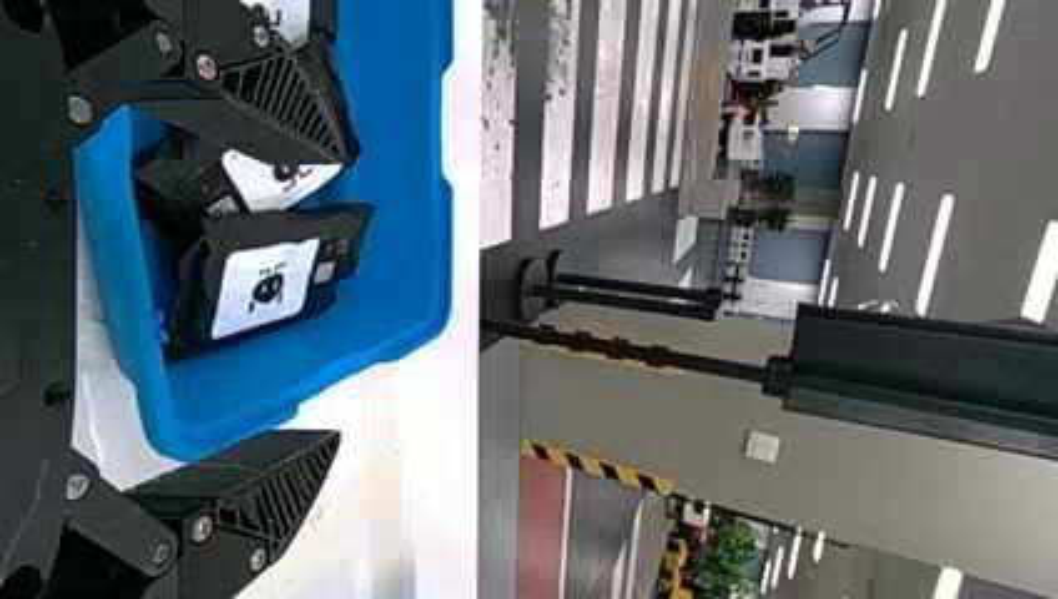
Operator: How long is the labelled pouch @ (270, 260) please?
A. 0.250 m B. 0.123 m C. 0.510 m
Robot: B
